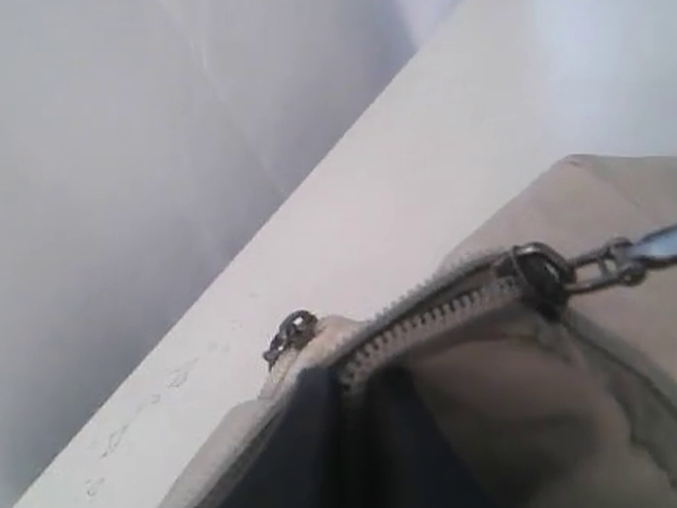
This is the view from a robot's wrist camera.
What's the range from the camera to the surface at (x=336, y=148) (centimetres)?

~59.5cm

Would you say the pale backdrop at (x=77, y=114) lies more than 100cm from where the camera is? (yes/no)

no

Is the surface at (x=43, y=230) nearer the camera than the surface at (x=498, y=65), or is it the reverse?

the surface at (x=43, y=230)

